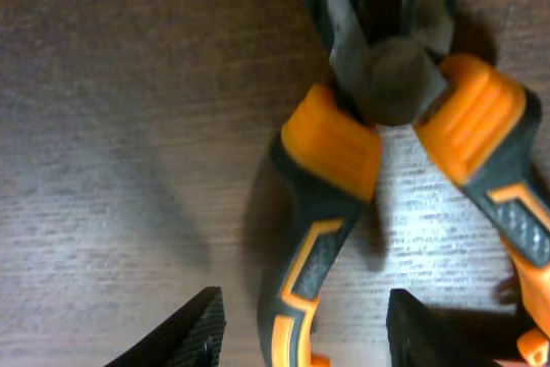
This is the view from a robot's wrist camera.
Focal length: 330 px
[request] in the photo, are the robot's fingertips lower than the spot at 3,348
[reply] No.
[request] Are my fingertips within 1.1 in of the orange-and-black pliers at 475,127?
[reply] No.
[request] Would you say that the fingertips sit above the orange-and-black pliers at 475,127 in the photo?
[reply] No.
